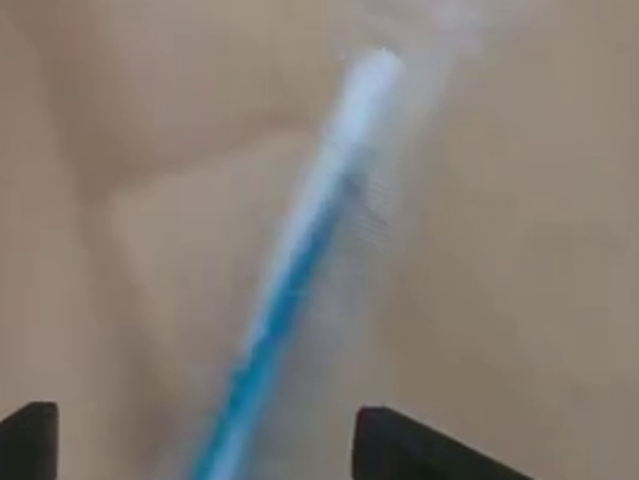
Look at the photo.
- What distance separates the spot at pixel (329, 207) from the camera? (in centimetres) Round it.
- approx. 15 cm
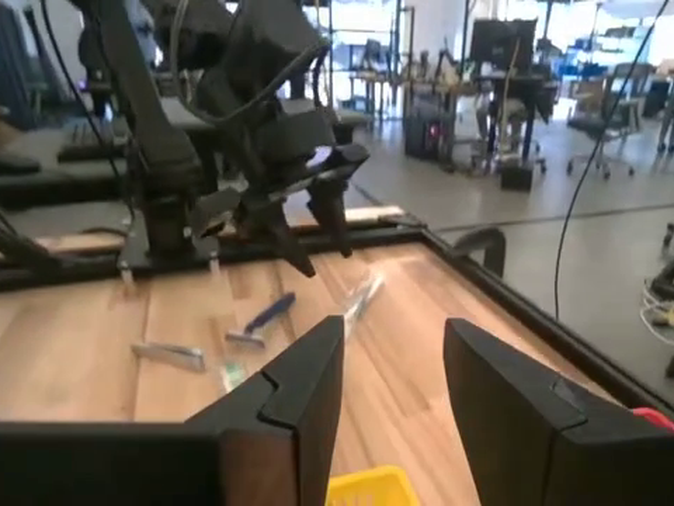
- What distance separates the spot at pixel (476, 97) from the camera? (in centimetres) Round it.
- approx. 459 cm
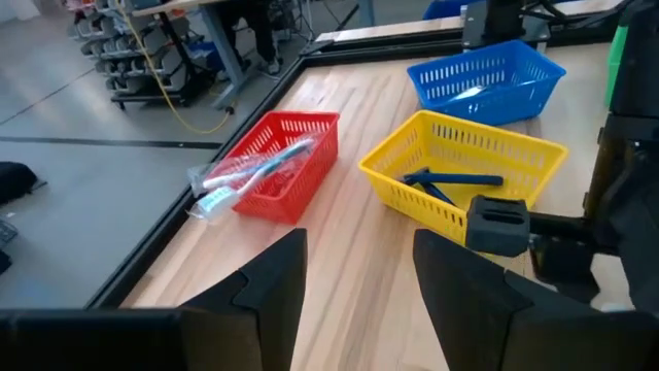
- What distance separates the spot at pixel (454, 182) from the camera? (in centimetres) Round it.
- approx. 34 cm
